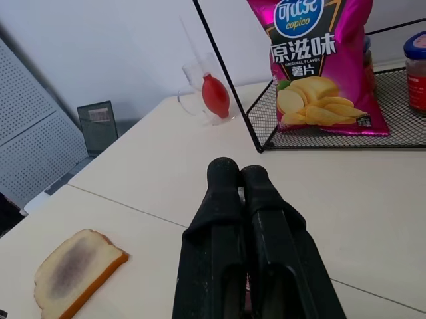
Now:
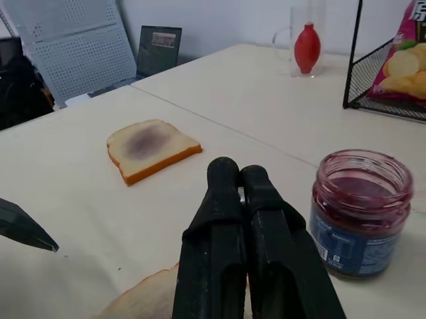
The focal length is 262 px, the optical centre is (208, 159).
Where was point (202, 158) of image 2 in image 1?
[128, 269]
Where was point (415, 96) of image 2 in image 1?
[315, 124]
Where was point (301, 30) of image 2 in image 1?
[202, 82]
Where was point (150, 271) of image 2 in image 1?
out of view
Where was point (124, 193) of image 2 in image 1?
out of view
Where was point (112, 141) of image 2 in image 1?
[39, 277]
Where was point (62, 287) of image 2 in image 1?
out of view
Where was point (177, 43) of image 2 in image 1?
[111, 115]
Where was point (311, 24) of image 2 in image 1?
[209, 74]
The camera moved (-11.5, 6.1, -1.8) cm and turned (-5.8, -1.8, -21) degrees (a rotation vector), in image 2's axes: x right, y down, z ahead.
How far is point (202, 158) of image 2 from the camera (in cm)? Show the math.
Same point in image 1: (128, 269)
Lens distortion: small
Corrected for the turn = (128, 269) rotated by (5.8, 1.8, 21) degrees = (111, 206)
Parallax in x = 111 − 202 = -91 px
Pixels from centre = 111 − 208 = -97 px
Depth = (focal length × move right − pixels from centre × move ahead) ÷ parallax = (262 × (-11.5) − (-97) × (-1.8)) ÷ (-91) = (-3013 − 174.6) ÷ (-91) = -3187.6 ÷ (-91) = 35.0 cm
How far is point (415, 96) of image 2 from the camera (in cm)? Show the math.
Same point in image 1: (315, 124)
Lens distortion: small
Corrected for the turn = (315, 124) rotated by (5.8, 1.8, 21) degrees = (336, 140)
Parallax in x = 336 − 415 = -79 px
Pixels from centre = 336 − 208 = 128 px
Depth = (focal length × move right − pixels from centre × move ahead) ÷ parallax = (262 × (-11.5) − 128 × (-1.8)) ÷ (-79) = (-3013 − (-230.4)) ÷ (-79) = -2782.6 ÷ (-79) = 35.2 cm
